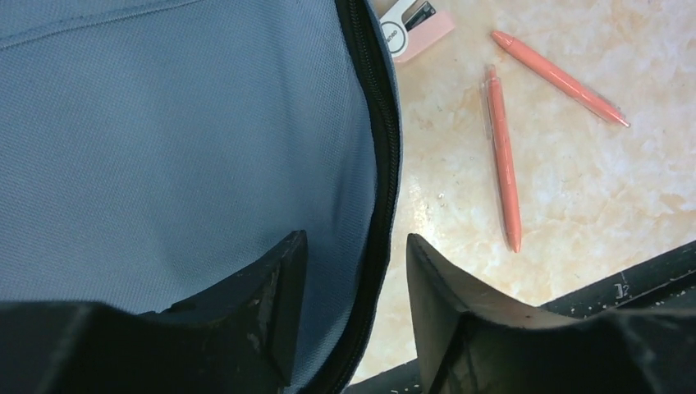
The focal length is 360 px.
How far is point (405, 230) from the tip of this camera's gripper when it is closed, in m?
0.122

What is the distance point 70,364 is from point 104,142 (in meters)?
0.124

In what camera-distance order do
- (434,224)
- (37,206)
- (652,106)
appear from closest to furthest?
1. (37,206)
2. (434,224)
3. (652,106)

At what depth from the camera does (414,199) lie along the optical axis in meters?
0.266

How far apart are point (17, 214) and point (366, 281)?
12.7 cm

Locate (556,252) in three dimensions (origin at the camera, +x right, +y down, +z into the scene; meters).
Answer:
(0.169, 0.046, 0.294)

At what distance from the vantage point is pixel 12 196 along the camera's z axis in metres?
0.123

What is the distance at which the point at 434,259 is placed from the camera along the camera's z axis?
0.108 metres

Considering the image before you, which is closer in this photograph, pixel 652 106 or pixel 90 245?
pixel 90 245

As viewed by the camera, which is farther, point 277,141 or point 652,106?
point 652,106

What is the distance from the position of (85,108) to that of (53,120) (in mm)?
11

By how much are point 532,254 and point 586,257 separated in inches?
2.15

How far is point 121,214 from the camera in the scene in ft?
0.432

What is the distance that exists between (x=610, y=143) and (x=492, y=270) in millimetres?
155

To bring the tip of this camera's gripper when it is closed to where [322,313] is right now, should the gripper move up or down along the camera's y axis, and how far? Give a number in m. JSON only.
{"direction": "down", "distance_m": 0.026}

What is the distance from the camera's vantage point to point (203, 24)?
0.141 m

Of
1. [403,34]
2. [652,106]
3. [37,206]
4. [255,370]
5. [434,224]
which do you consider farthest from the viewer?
[652,106]

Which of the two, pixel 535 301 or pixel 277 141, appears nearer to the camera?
pixel 277 141

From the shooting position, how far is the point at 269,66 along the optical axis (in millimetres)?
146

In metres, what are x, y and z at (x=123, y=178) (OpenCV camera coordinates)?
(-0.086, -0.007, 0.132)

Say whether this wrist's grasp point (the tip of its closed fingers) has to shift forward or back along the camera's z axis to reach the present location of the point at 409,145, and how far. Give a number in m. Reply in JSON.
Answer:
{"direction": "forward", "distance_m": 0.115}

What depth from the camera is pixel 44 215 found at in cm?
12.5

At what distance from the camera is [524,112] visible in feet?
0.937

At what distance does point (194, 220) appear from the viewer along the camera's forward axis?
139 millimetres

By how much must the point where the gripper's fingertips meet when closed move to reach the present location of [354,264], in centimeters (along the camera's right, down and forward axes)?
(0.0, 0.7, -1.1)

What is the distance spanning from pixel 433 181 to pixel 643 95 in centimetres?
21.6

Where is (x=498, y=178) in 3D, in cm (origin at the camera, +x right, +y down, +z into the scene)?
(11.5, -1.5, 28.1)
